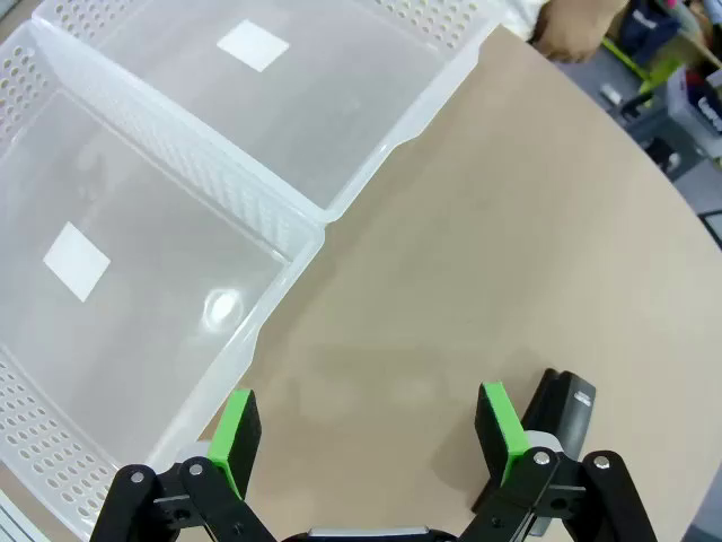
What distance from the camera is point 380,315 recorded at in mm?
264

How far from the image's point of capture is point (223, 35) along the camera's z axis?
27.4 cm

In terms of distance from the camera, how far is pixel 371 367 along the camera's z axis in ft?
0.84

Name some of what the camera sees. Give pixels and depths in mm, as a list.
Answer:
- stapler (560, 410): 235 mm

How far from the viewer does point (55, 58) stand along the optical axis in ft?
0.69

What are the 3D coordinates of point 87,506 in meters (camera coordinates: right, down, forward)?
(-0.153, 0.128, 0.166)

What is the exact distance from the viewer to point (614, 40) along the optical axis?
1.47 metres

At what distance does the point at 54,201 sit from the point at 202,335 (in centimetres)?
15.5

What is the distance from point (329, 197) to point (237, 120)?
0.09 meters

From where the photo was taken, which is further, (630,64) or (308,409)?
(630,64)

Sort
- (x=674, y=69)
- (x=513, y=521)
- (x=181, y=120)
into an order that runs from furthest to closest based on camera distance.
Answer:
(x=674, y=69) > (x=181, y=120) > (x=513, y=521)

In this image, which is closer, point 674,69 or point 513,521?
point 513,521

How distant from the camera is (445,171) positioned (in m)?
0.29

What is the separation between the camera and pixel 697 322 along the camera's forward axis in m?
0.31

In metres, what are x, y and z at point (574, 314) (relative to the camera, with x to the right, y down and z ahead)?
(0.164, 0.028, 0.285)

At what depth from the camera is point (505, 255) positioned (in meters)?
0.28

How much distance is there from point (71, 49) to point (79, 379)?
0.721 feet

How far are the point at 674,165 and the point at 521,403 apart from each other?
1.45 meters
